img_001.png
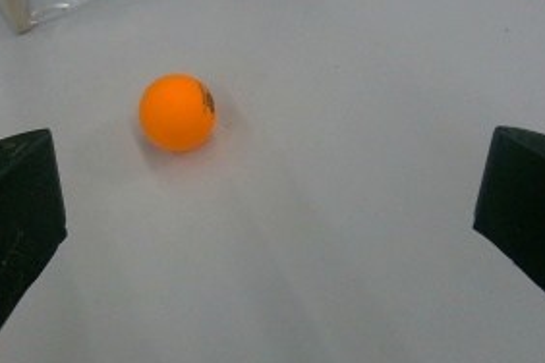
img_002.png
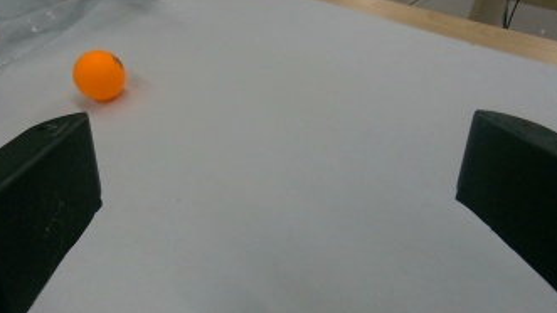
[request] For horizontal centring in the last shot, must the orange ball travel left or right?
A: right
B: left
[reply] A
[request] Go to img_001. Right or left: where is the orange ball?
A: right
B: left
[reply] B
